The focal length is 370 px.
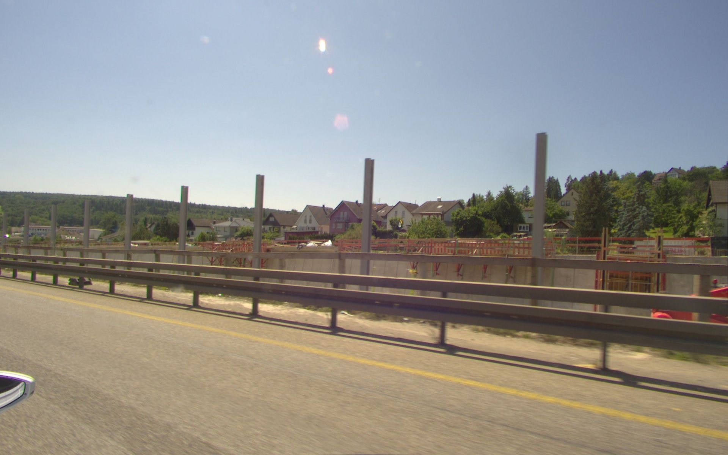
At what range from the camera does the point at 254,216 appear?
564 inches

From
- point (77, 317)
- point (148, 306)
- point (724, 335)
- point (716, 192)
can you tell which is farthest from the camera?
point (716, 192)

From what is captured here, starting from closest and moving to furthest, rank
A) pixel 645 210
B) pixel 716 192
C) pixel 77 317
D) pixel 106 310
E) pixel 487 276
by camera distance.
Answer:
pixel 77 317 < pixel 106 310 < pixel 487 276 < pixel 645 210 < pixel 716 192

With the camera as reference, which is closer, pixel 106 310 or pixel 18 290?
pixel 106 310

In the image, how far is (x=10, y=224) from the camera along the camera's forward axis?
3073 cm

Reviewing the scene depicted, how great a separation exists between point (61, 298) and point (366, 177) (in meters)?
8.70

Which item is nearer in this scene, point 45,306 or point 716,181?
point 45,306

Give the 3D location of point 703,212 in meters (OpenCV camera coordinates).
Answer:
(59.30, -3.72, 65.07)

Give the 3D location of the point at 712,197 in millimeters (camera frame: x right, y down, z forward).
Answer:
(60502, -6172, 64788)

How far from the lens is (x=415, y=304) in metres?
32.5

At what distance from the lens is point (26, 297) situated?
960cm

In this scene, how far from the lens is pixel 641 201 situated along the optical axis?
158 ft

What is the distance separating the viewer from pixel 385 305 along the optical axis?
34055mm

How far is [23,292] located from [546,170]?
46.8ft

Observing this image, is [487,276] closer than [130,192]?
No

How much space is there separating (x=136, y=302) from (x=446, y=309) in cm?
2562

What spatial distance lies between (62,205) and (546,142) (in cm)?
2955

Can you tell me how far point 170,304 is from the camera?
8627 mm

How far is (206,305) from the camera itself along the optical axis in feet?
28.0

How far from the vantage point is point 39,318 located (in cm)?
702

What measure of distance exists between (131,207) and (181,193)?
5.03m

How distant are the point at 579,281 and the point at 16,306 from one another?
2926cm

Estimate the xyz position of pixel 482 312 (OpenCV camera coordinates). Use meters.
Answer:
(9.35, 5.89, 29.36)
